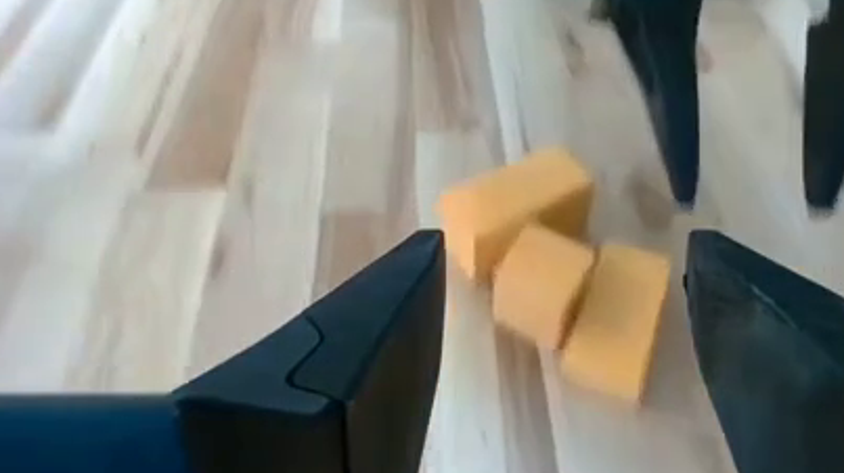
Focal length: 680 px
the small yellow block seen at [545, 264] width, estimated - 3 cm.
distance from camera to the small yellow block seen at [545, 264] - 25 cm.
